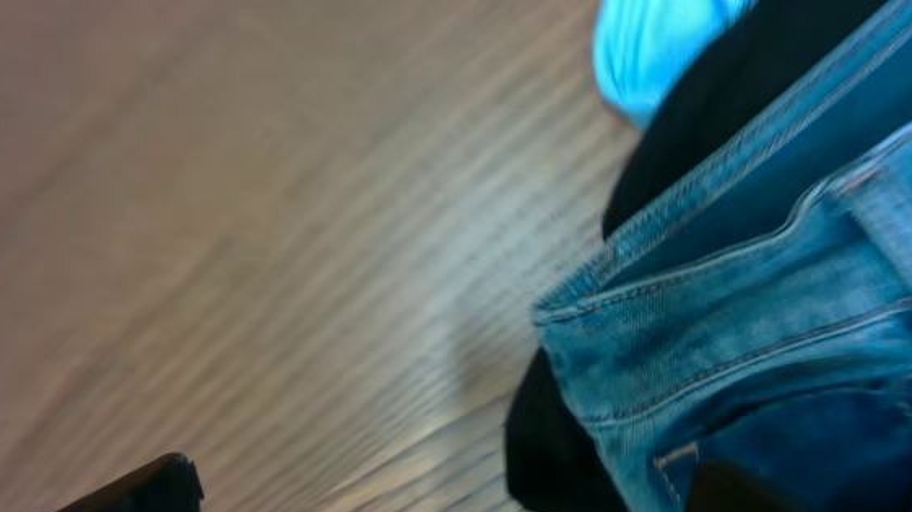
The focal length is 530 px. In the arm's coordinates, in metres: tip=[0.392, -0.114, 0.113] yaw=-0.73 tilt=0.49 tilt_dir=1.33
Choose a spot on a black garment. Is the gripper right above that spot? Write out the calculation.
Black garment: pixel (784, 34)
Going straight down, the gripper lands at: (514, 381)
Error right in the image ≈ 0.080 m
Error up in the image ≈ 0.107 m
Image right, in the arm's axes = (cos(yaw), sin(yaw)) = (cos(-0.73), sin(-0.73)) = (0.745, -0.667)
Image up, in the arm's axes = (-sin(yaw), cos(yaw)) = (0.667, 0.745)
Move = error right × image right + error up × image up = 0.080 × (0.745, -0.667) + 0.107 × (0.667, 0.745) = (0.131, 0.026) m
Target = tip + move = (0.392, -0.114) + (0.131, 0.026) = (0.523, -0.088) m
Distance to move = √(0.131² + 0.026²) = 0.134 m
Lined up (within 0.02 m)? 0.134 ≥ 0.02, so no
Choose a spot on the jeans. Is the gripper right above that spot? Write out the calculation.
Jeans: pixel (751, 334)
Going straight down, the gripper lands at: (514, 381)
Error right in the image ≈ 0.071 m
Error up in the image ≈ 0.023 m
Image right, in the arm's axes = (cos(yaw), sin(yaw)) = (cos(-0.73), sin(-0.73)) = (0.745, -0.667)
Image up, in the arm's axes = (-sin(yaw), cos(yaw)) = (0.667, 0.745)
Move = error right × image right + error up × image up = 0.071 × (0.745, -0.667) + 0.023 × (0.667, 0.745) = (0.068, -0.030) m
Target = tip + move = (0.392, -0.114) + (0.068, -0.030) = (0.460, -0.144) m
Distance to move = √(0.068² + (-0.030)²) = 0.074 m
Lined up (within 0.02 m)? 0.074 ≥ 0.02, so no
